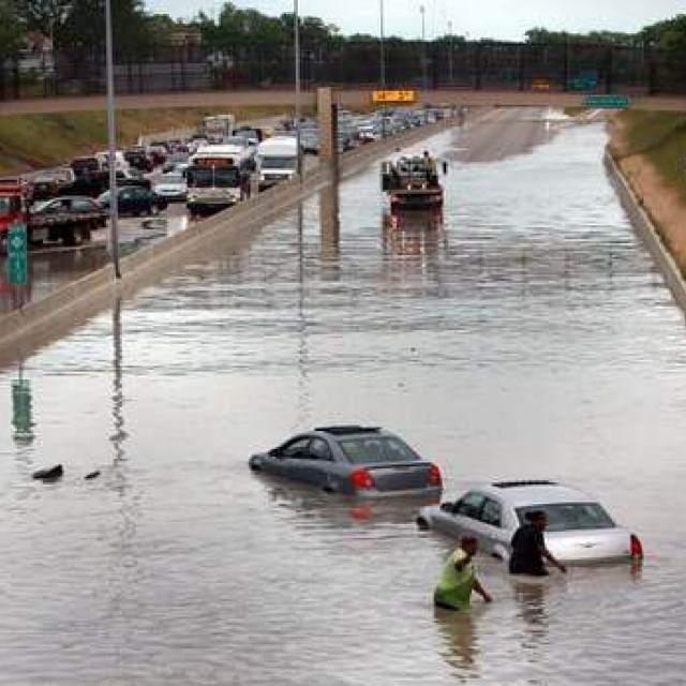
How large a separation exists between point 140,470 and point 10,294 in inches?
986

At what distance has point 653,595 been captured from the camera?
79.4 feet

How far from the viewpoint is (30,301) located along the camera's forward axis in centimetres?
5600

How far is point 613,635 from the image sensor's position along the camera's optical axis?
22.4m

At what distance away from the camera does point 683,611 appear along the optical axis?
23.5 m

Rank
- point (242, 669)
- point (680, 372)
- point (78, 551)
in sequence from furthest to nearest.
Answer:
point (680, 372), point (78, 551), point (242, 669)

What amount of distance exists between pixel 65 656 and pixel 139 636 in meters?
1.11

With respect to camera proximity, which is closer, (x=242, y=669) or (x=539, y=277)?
(x=242, y=669)

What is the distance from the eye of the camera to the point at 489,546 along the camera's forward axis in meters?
26.1

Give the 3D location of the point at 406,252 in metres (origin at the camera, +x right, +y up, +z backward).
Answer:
(2.33, 3.31, -75.94)

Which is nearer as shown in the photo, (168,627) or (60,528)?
(168,627)

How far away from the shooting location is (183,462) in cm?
3453

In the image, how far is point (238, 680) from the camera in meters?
20.9

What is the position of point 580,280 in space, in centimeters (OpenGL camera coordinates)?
(748, 198, -6544)

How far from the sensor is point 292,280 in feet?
218

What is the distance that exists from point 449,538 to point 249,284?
38.0 metres

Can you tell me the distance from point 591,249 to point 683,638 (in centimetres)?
5422

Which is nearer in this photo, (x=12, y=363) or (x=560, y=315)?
(x=12, y=363)

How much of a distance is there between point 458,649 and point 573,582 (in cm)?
313

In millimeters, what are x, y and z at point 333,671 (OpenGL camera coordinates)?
(-93, -3346, -21156)

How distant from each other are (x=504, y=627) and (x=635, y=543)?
3499mm

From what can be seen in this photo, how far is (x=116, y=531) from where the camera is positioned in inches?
1142

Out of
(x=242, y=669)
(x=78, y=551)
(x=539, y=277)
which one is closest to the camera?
(x=242, y=669)
